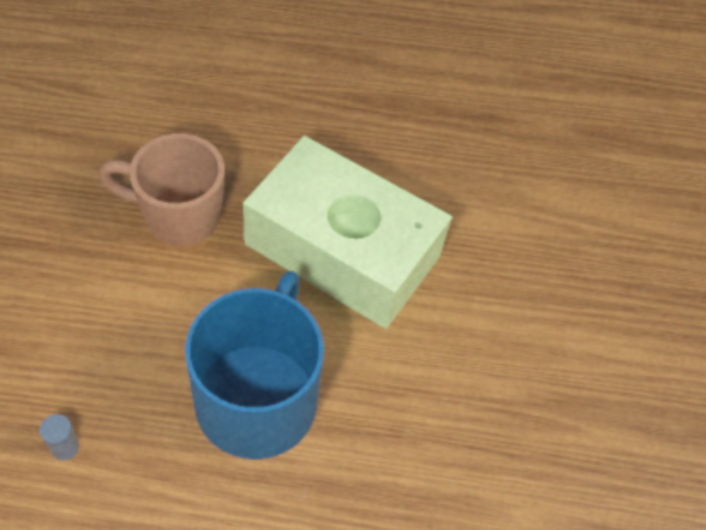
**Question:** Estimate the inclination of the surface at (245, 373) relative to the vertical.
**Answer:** ~90 deg

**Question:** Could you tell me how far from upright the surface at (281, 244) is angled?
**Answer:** ~0 deg

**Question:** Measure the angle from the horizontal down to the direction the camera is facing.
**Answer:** ~57 deg

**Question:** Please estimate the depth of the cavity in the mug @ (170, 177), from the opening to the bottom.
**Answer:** ~0.055 metres

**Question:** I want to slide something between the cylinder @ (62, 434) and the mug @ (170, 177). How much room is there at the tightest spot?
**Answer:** ~0.169 metres

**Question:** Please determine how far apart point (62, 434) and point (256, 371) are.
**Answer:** ~0.148 metres

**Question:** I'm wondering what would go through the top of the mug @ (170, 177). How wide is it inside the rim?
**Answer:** ~0.064 metres

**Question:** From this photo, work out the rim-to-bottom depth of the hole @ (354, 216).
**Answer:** ~0.025 metres

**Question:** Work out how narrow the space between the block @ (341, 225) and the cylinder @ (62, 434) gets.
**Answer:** ~0.204 metres

